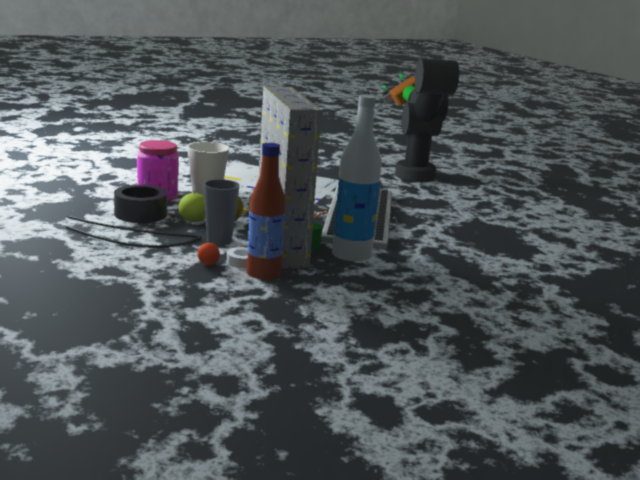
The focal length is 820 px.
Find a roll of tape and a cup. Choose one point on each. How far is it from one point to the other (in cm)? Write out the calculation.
Roll of tape: pixel (140, 206), depth ~ 160.6 cm
Cup: pixel (206, 163), depth ~ 174.9 cm
Offset in the image plane ~ 14.7 cm
Depth offset = 174.9 - 160.6 = 14.3 cm
Total distance = sqrt(offset in the image plane**2 + depth offset**2) = sqrt(14.7**2 + 14.3**2) = 20.5 cm
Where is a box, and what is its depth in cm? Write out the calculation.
Location: (296, 165)
Edges: (283, 268), (293, 89)
Size in the image = sqrt((293 - 283)**2 + (268 - 89)**2) = 179 px
True size ~ 32.7 cm
Distance = focal length * true size / size in the image = 820 * 32.7 / 179 = 149.8 cm
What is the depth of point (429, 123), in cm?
200.3
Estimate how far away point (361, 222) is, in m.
1.492
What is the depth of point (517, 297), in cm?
141.9
